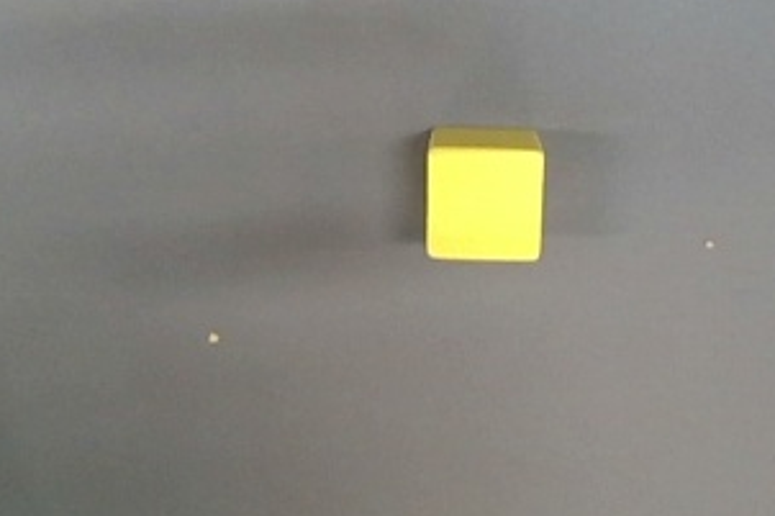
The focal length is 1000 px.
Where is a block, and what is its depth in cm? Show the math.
Location: (488, 196)
Opposite edges: (482, 127), (482, 263)
Span in the image = 263 - 127 = 136 px
Real span ≈ 6.1 cm
Depth = focal length × real span / span in the image = 1000 × 6.1 / 136 = 44.9 cm
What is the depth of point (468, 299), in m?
0.488
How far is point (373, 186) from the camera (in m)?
0.474
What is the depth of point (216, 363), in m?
0.497
